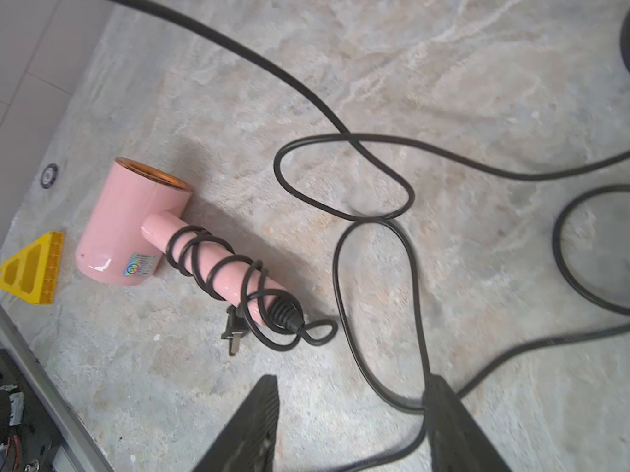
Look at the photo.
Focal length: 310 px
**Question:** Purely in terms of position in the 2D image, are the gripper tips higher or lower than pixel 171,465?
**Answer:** higher

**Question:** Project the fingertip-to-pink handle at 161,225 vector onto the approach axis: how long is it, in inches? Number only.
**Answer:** 8.1

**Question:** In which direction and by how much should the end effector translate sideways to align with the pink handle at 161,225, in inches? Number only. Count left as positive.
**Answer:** 7.4

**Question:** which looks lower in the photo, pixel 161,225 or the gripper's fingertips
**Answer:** the gripper's fingertips

